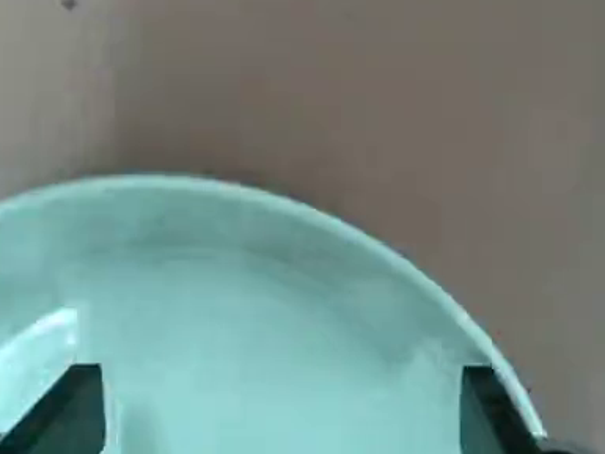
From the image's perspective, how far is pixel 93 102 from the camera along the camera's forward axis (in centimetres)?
16.3

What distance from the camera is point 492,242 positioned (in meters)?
0.165

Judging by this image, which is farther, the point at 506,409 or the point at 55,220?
the point at 55,220

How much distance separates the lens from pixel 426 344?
164mm

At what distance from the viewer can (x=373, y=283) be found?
16.4 cm

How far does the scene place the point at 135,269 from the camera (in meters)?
0.168

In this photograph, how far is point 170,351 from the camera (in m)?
0.171

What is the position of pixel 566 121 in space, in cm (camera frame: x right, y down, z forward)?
(7.1, -2.8, 16.0)

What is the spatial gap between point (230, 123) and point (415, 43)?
0.177 ft

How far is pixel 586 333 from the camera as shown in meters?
0.167

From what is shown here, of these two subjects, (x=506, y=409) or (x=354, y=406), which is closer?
(x=506, y=409)

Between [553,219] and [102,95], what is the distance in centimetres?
12.6

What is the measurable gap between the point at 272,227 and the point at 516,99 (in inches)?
2.88

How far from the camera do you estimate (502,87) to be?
159 mm

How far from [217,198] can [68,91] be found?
51mm

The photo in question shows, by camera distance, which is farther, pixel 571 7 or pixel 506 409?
pixel 571 7

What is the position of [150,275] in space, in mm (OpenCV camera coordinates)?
(-41, 13, 168)

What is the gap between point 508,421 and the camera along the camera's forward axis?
0.377ft

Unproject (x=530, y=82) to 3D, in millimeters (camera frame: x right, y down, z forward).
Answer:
(61, -39, 159)

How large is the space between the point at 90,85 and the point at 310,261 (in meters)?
0.075

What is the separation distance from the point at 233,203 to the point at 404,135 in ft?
0.160
